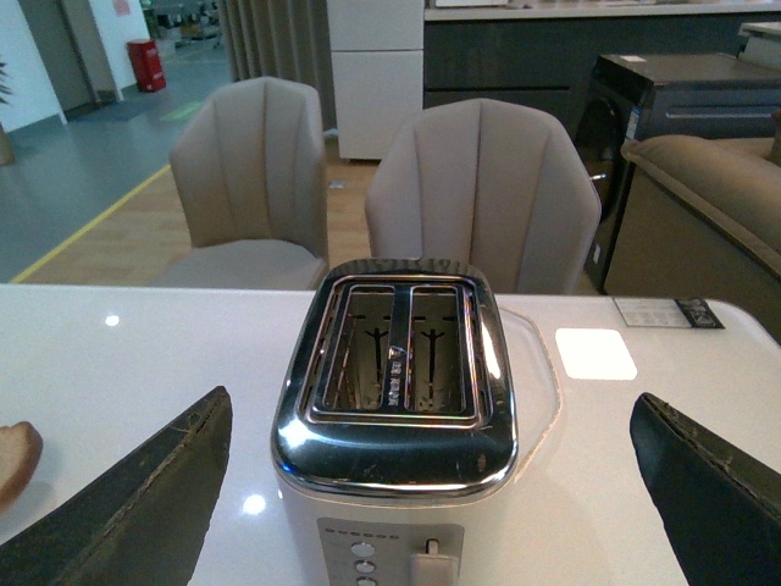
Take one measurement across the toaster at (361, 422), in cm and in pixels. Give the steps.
Actual span ≈ 15.1 cm
Edge pixels: (273, 422), (515, 422)
Span in pixels = 515 - 273 = 242 px
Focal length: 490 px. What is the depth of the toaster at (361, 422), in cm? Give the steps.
Distance from the camera = focal length × actual span / span in pixels = 490 × 15.1 / 242 = 30.6 cm
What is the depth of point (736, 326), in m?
0.683
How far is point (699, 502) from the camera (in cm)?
8.0
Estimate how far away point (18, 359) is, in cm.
64.9
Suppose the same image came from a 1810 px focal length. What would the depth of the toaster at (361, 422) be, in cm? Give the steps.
Distance from the camera = focal length × actual span / span in pixels = 1810 × 15.1 / 242 = 112.9 cm
